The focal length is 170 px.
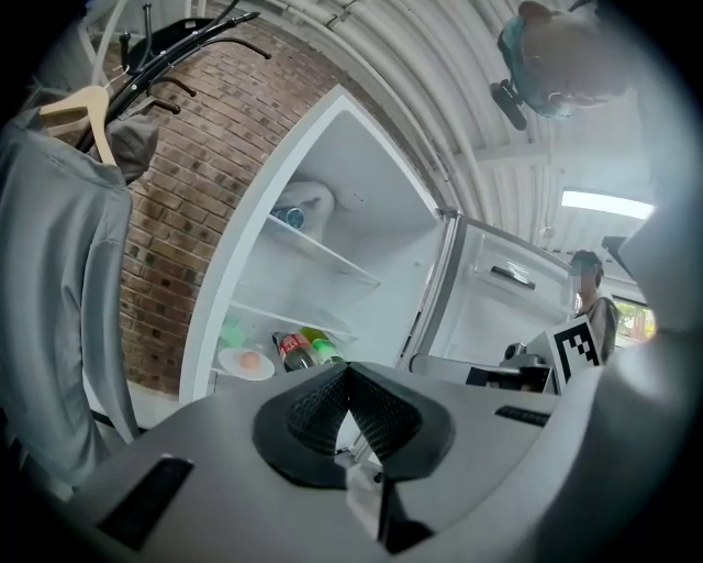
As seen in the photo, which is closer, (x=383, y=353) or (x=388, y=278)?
(x=383, y=353)

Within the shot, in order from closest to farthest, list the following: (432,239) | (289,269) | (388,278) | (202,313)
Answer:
(202,313) < (432,239) < (388,278) < (289,269)

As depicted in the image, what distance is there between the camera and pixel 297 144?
0.20 m

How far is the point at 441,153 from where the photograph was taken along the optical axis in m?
1.11

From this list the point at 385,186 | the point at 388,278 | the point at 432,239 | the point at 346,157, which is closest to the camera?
the point at 346,157

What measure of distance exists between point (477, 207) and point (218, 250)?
7.183 feet

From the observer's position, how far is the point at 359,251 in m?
0.72

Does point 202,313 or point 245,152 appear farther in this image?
point 245,152

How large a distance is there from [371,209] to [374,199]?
0.05 meters

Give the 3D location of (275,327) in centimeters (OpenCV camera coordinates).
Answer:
(-30.9, 18.9, 64.5)

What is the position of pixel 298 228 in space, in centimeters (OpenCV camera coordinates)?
(-13.7, -14.4, 42.4)

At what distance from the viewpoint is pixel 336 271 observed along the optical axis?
77.9 centimetres

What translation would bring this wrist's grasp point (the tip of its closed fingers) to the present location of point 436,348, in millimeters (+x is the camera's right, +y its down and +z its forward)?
(210, 112, 262)

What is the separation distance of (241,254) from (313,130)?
0.719 ft

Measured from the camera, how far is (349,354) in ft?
1.82

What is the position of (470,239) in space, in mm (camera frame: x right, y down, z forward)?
(341, -120, 400)

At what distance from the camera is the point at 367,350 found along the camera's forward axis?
20.12 inches

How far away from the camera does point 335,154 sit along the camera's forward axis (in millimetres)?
349

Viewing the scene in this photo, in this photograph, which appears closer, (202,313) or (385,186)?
(202,313)

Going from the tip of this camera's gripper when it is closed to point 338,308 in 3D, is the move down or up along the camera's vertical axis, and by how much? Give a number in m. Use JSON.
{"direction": "down", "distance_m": 0.058}

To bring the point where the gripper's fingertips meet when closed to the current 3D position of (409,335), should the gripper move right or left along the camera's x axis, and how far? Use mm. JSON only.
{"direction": "right", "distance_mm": 154}

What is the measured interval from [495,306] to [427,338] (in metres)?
0.21

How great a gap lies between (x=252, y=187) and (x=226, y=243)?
0.257 ft

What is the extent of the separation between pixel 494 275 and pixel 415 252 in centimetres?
24.1

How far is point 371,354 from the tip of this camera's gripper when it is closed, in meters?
0.42

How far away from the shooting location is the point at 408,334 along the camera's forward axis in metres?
0.43

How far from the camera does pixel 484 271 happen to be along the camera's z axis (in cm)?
34.7
